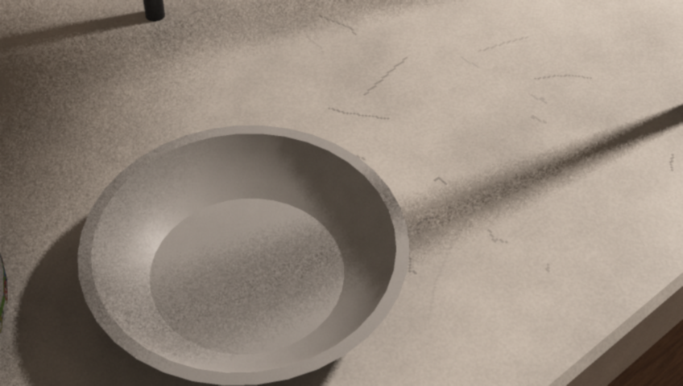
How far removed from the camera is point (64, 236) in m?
0.247

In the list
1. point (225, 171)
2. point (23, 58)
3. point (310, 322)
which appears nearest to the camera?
point (310, 322)

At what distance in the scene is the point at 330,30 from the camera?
0.990 ft

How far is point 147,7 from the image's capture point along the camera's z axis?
29.9 centimetres

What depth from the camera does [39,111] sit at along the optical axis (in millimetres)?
276

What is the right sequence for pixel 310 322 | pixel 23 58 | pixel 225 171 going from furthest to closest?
pixel 23 58 → pixel 225 171 → pixel 310 322

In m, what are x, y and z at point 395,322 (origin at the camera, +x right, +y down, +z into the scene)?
(0.013, 0.030, 0.232)

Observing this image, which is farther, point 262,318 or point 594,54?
point 594,54

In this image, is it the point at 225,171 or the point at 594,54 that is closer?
the point at 225,171

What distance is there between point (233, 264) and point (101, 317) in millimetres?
37

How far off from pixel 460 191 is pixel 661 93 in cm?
7.3

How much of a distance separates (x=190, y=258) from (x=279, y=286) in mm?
23

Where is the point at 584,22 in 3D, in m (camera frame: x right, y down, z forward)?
(0.075, -0.053, 0.307)

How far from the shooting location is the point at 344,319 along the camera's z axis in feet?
0.734

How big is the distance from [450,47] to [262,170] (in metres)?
0.080

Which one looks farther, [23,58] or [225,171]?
[23,58]

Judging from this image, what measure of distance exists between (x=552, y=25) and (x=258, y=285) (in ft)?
0.439

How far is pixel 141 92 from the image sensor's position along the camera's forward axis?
0.924 feet

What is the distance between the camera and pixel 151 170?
24.3cm

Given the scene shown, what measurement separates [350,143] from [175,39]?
67mm

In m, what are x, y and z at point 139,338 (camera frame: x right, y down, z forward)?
(-0.043, 0.031, 0.213)

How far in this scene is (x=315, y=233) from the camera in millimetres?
244

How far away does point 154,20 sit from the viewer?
11.89 inches
